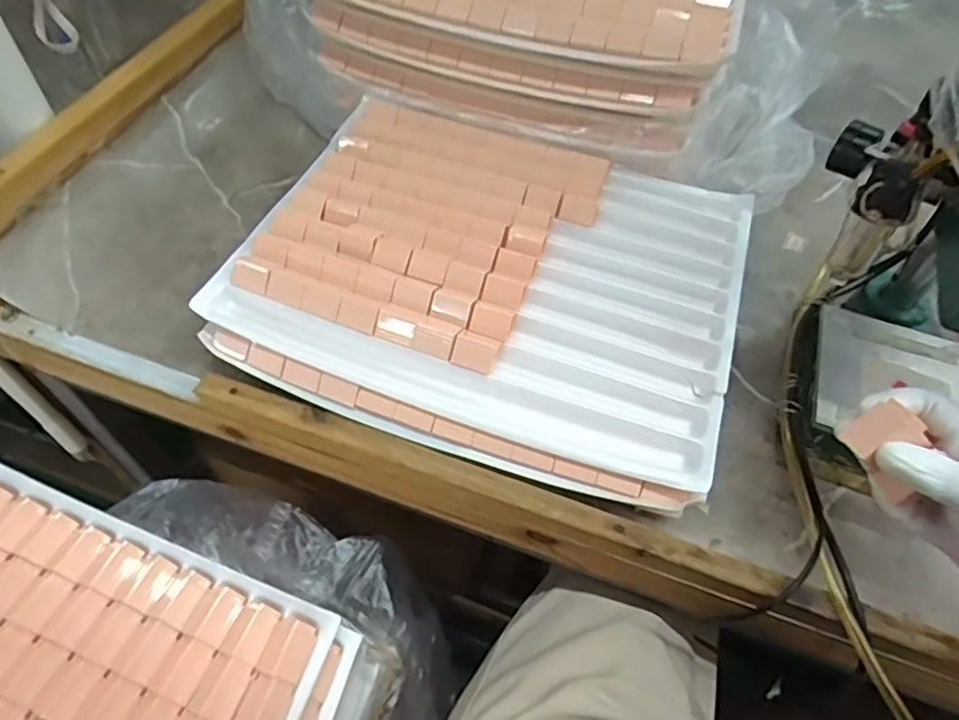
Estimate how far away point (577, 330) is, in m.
0.51
